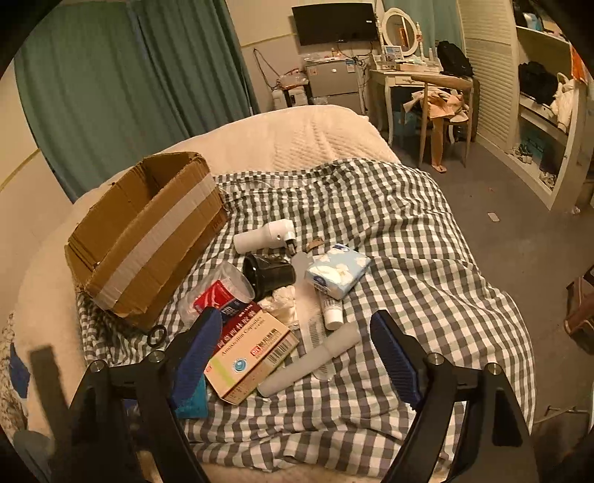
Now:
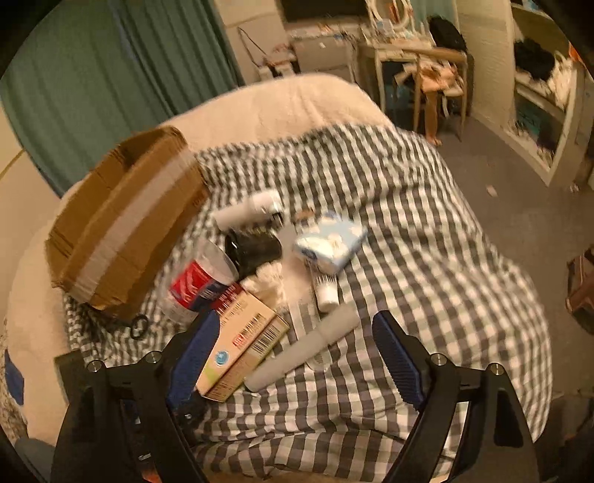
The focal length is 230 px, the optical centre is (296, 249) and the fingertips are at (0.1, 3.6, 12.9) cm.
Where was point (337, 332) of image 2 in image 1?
[340, 347]
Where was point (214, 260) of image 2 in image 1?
[234, 280]
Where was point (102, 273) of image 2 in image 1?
[127, 284]
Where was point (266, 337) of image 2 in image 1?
[280, 349]
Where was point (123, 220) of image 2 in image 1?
[149, 237]
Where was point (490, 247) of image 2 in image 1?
[480, 276]
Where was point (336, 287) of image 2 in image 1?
[342, 309]
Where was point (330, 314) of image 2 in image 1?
[336, 332]
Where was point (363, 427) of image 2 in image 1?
[360, 426]
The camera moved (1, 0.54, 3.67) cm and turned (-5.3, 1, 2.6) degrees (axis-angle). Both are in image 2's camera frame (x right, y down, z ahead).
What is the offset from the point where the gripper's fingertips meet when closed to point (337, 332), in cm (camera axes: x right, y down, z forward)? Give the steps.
In image 1: (340, 347)
Lens distortion: too large to triangulate
Depth by eye ~ 19.4 cm
Right of the camera ~ 3.6 cm
Down from the camera ~ 7.4 cm
From the fingertips = (right, down, depth) - fingertips = (3.6, 7.4, 19.4) - (0.1, 3.6, 12.9) = (3.5, 3.8, 6.5) cm
Between the fingers? no
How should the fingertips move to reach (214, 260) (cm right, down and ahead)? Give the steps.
In image 1: (234, 280)
Lens distortion: too large to triangulate
Depth by eye ~ 21.8 cm
Right of the camera ~ -8.2 cm
Down from the camera ~ 1.1 cm
From the fingertips = (right, down, depth) - fingertips = (-8.2, 1.1, 21.8) - (0.1, 3.6, 12.9) = (-8.3, -2.5, 8.9) cm
Between the fingers? no
